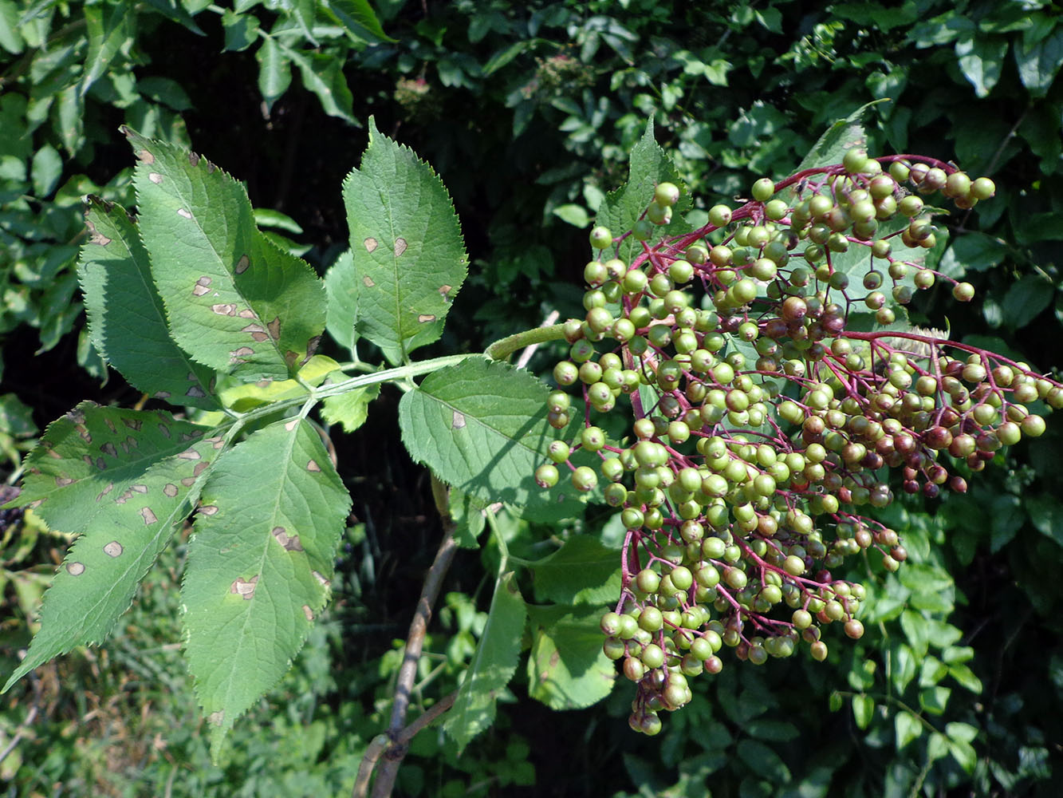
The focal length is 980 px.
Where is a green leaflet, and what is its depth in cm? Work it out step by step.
Pixel: (258, 565)
Endpoints: (214, 753), (297, 418)
Apparent size = √((297 - 214)² + (753 - 418)²) = 345 px
Real size ≈ 8.2 cm
Distance = focal length · real size / apparent size = 980 · 8.2 / 345 = 23.3 cm
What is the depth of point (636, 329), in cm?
23.0
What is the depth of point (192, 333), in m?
0.25
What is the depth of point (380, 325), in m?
0.26
